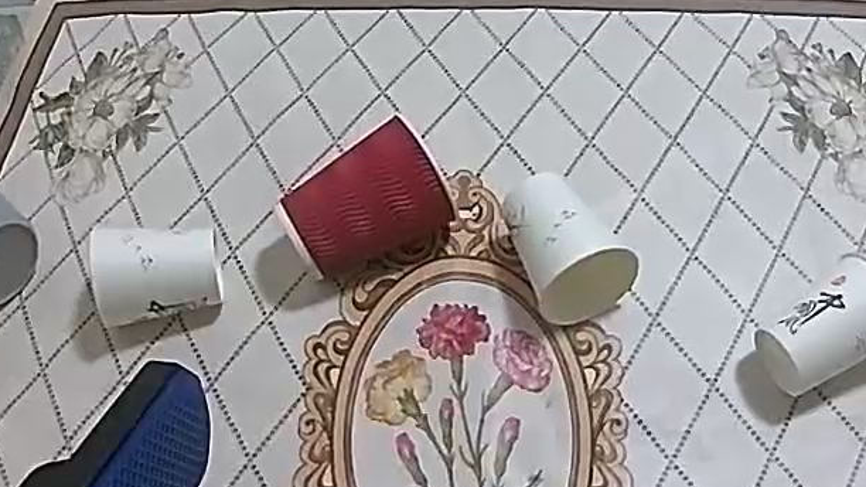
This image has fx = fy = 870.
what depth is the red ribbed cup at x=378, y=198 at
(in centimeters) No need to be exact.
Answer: 57 cm.
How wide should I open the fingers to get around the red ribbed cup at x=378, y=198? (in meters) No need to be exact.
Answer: 0.07 m.
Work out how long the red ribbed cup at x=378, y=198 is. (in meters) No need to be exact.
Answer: 0.10 m.
